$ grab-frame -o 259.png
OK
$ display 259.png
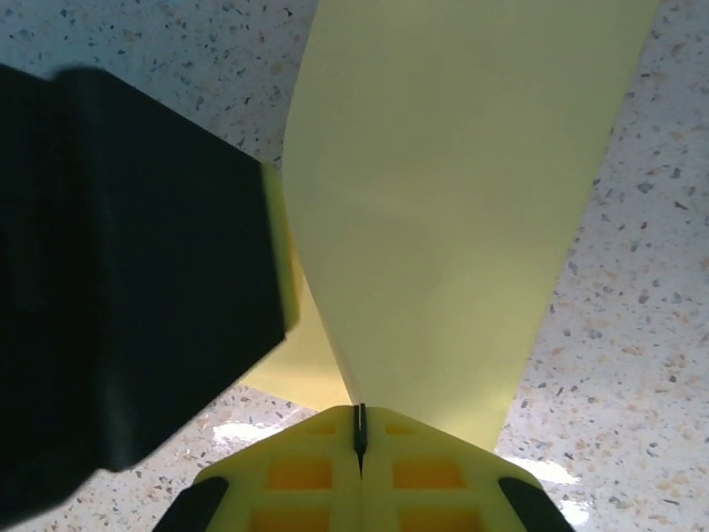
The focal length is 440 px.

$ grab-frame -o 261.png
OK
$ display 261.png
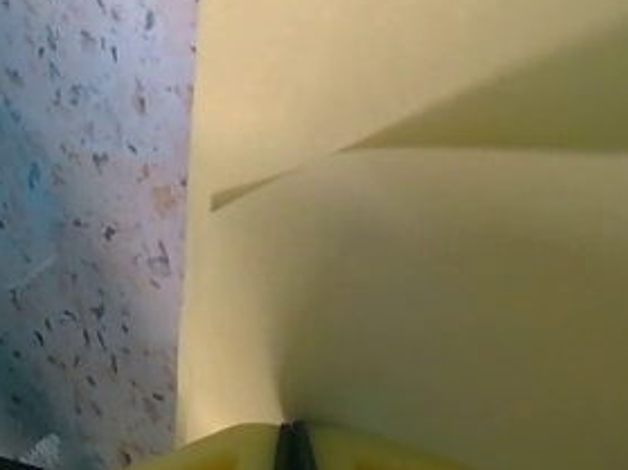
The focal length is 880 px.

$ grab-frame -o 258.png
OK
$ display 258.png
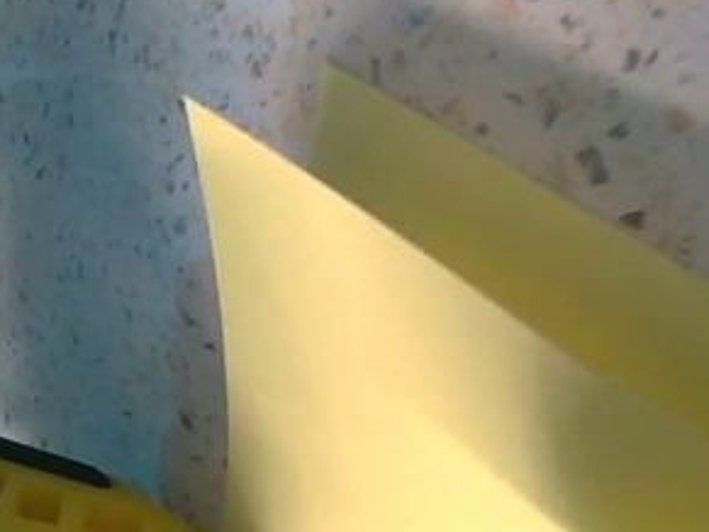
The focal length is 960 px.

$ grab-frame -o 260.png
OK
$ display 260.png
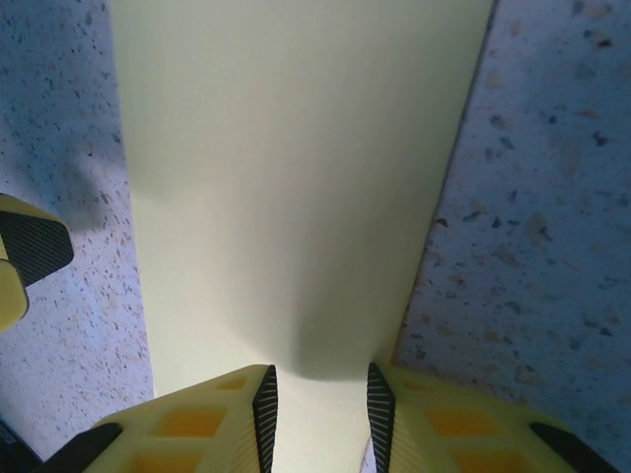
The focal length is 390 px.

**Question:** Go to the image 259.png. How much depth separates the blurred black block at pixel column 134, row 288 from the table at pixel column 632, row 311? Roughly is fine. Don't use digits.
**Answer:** three inches

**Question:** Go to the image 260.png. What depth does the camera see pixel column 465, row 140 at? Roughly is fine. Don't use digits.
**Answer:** three inches

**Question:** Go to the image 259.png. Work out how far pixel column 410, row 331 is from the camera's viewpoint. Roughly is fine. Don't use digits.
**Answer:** six inches

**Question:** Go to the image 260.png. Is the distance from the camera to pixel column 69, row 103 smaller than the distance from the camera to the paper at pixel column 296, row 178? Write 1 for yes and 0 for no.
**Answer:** 0

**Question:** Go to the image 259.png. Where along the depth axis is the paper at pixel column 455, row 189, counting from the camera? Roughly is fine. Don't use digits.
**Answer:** six inches

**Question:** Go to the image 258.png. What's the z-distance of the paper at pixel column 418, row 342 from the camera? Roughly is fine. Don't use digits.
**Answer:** five inches

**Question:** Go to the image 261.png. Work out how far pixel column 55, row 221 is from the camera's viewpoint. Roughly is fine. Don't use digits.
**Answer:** five inches

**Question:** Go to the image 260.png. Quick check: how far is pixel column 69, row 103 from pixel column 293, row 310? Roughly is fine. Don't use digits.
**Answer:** four inches

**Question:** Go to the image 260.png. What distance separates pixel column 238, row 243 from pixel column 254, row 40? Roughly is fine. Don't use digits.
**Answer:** two inches

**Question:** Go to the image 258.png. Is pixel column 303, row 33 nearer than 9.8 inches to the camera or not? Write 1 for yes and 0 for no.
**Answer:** 1

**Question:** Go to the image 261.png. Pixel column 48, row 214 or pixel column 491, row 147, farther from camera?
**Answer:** pixel column 48, row 214

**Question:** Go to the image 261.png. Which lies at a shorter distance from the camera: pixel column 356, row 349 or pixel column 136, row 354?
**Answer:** pixel column 356, row 349

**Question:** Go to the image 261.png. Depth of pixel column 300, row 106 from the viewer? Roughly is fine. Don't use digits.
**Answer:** three inches

